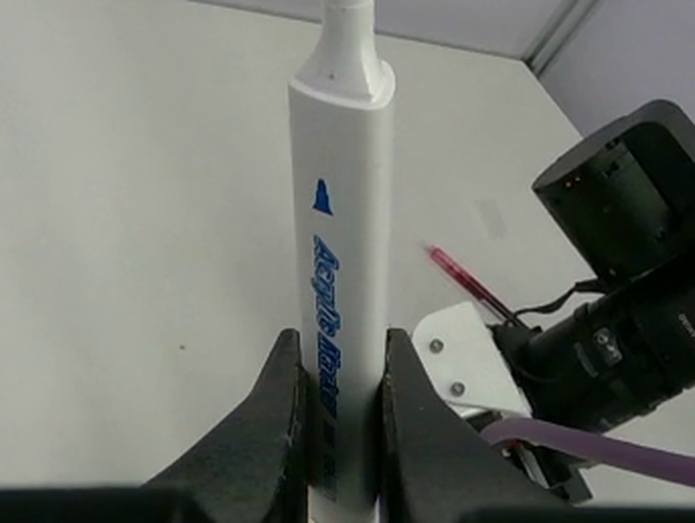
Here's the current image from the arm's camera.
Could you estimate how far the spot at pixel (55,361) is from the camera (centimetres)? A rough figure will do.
41 centimetres.
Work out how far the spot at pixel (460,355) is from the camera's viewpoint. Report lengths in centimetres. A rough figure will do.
33 centimetres.
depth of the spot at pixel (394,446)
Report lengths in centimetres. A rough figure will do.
9 centimetres.
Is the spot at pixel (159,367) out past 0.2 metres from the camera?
Yes.
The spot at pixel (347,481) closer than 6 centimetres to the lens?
No.
